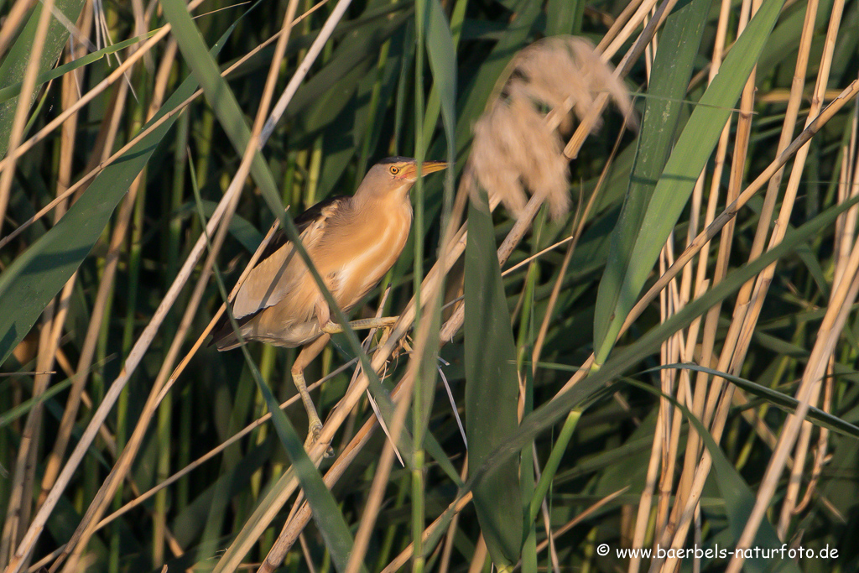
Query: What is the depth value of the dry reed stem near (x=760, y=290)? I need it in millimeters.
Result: Approximately 932 millimeters.
